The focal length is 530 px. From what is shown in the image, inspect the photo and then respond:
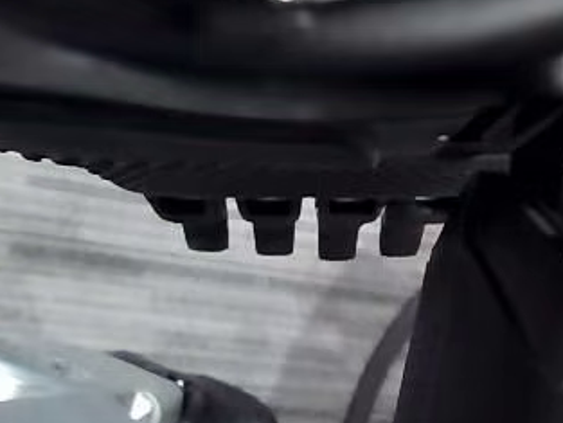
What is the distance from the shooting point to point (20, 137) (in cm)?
6.5

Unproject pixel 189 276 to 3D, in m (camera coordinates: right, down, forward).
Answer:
(-0.100, 0.072, 0.586)

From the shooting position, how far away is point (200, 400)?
50.4cm

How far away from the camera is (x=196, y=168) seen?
74 mm

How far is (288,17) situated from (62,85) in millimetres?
23

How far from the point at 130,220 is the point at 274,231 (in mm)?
491

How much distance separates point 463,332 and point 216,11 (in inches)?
1.56

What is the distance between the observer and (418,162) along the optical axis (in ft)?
0.219

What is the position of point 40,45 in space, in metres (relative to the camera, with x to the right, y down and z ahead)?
(-0.021, -0.014, 0.052)

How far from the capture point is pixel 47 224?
0.570m

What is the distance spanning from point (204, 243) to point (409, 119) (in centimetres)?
8.2

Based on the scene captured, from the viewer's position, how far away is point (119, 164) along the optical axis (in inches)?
3.09

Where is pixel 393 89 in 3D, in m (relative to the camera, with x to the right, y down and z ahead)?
(0.010, -0.011, 0.051)

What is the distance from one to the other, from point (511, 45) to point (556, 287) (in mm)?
21

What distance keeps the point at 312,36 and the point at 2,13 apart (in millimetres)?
27

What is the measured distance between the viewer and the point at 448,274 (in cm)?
6.2

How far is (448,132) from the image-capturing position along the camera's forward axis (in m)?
0.057

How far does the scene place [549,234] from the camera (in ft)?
0.154
